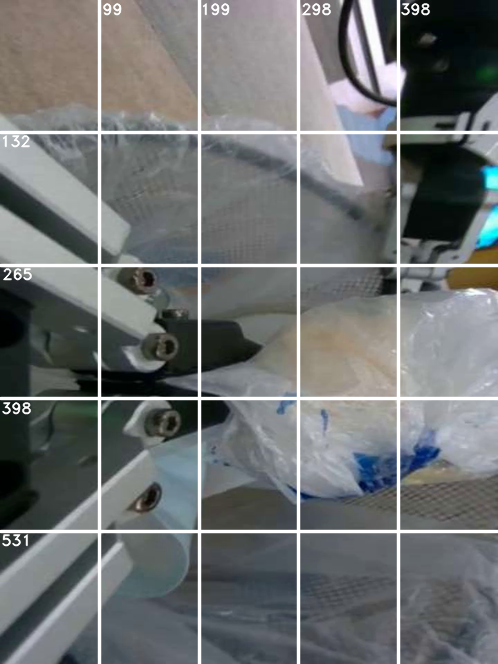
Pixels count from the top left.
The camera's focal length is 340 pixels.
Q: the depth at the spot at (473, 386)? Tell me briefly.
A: About 12.8 centimeters from the camera.
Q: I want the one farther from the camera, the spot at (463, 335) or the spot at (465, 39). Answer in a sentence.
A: The spot at (465, 39) is farther.
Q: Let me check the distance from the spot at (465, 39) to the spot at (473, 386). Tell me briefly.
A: roughly 16.9 centimeters
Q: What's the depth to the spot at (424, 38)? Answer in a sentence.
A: The camera is 16.9 centimeters from the spot at (424, 38).
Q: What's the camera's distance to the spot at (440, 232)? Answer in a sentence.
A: Its depth is about 19.0 centimeters.
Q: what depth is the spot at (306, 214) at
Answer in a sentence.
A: The spot at (306, 214) sits about 20.4 centimeters away.
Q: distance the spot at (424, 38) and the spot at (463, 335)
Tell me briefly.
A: About 15.7 centimeters.
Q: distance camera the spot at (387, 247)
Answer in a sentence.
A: The depth is 20.1 centimeters.
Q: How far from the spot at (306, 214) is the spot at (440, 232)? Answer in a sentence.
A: It comes to 5.9 centimeters.
